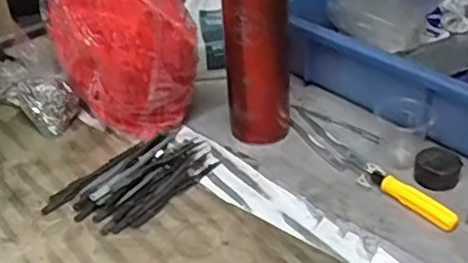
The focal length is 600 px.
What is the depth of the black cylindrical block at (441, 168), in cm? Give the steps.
Opposite edges: (413, 166), (462, 166)
Real span ≈ 4.4 cm
Span in the image = 462 - 413 = 49 px
Depth = focal length × real span / span in the image = 600 × 4.4 / 49 = 53.9 cm
